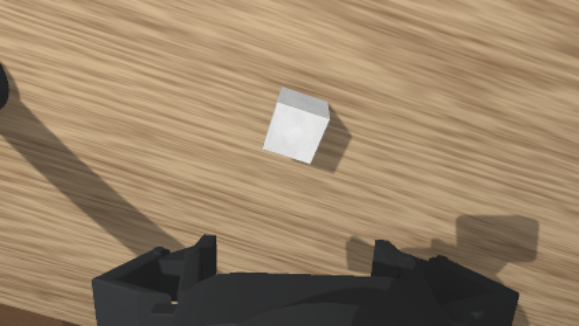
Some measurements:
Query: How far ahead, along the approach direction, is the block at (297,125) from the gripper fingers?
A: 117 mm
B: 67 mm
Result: A
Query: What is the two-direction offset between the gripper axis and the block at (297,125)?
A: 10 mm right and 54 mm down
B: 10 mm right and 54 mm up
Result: B
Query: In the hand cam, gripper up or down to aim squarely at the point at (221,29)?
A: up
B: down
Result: A
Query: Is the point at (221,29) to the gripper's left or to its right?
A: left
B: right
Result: A
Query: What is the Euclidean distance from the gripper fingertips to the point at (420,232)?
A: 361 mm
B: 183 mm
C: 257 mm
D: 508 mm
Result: C
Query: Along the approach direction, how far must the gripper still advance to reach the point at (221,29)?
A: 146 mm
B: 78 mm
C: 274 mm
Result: A
